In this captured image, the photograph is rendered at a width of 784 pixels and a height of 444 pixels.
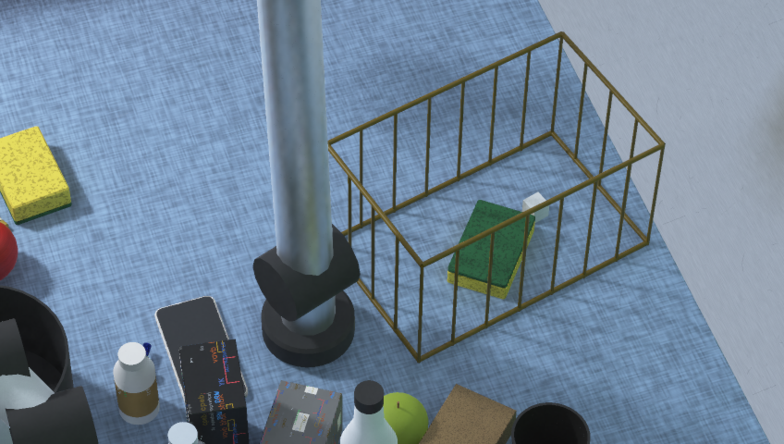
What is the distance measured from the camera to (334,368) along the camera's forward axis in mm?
2598

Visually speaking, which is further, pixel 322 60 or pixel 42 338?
pixel 42 338

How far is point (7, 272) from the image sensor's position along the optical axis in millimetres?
2644

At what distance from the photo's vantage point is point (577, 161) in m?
2.78

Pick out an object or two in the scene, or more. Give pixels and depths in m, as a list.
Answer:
- sponge (480,250): 2.669 m
- bottle (136,385): 2.490 m

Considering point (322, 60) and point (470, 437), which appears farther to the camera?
point (470, 437)

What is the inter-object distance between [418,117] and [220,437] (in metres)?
0.59

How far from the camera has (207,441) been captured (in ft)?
7.93

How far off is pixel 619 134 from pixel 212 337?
1.29 metres

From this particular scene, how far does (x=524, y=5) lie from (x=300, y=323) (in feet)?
2.02

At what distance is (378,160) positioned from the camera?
9.148 ft

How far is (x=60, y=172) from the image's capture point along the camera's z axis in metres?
2.73

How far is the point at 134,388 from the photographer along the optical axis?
249.1cm

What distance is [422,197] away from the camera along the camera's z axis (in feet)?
9.01

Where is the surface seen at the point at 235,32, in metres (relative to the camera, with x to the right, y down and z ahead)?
(-0.200, -0.241, 2.916)

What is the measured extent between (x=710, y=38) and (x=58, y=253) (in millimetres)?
1541

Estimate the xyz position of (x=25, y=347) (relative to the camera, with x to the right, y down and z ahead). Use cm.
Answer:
(-41.7, 14.2, 260.0)
